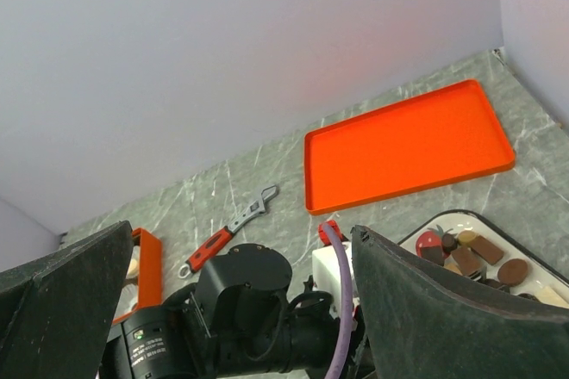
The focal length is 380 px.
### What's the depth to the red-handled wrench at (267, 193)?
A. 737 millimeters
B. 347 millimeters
A

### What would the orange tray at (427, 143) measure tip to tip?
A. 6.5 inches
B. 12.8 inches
B

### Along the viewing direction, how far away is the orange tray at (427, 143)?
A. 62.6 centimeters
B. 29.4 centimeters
A

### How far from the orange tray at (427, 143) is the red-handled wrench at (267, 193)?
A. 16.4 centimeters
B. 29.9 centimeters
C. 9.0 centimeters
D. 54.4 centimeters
B

